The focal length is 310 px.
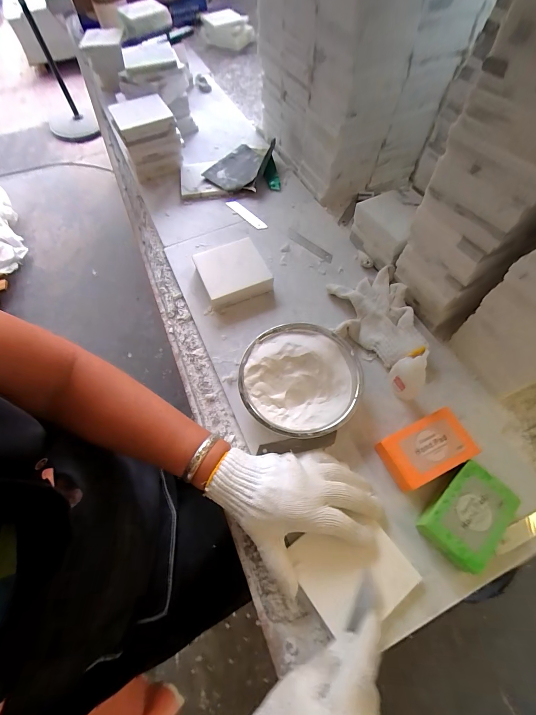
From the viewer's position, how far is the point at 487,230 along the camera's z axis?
1.059 ft

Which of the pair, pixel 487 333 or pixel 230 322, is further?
pixel 230 322

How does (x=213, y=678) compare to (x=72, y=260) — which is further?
(x=72, y=260)

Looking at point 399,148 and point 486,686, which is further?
point 486,686

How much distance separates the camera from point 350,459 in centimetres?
37.4

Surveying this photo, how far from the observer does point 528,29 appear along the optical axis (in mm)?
227

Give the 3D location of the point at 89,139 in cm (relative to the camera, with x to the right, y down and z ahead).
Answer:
(-127.0, -154.8, 222.0)

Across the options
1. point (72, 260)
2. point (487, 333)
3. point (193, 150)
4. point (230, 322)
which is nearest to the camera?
point (487, 333)

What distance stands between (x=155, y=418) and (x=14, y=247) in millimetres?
1861

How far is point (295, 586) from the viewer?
305mm

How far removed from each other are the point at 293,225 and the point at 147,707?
2.491ft

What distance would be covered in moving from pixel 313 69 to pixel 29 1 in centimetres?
217.1

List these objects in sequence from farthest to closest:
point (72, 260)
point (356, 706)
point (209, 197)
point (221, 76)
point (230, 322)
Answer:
point (72, 260) → point (221, 76) → point (209, 197) → point (230, 322) → point (356, 706)

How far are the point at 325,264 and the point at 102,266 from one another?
5.031ft

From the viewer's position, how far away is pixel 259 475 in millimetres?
324

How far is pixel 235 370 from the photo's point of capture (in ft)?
1.43

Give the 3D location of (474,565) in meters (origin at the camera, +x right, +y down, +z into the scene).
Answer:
(0.198, 0.199, 0.299)

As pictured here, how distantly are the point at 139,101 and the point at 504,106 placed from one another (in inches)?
26.26

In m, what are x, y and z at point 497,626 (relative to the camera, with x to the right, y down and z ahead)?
(0.656, 0.769, 0.893)

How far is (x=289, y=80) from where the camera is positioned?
0.57 metres

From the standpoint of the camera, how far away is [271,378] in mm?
390

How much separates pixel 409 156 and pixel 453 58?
13.8 cm

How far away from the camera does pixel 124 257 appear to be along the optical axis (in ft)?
5.19
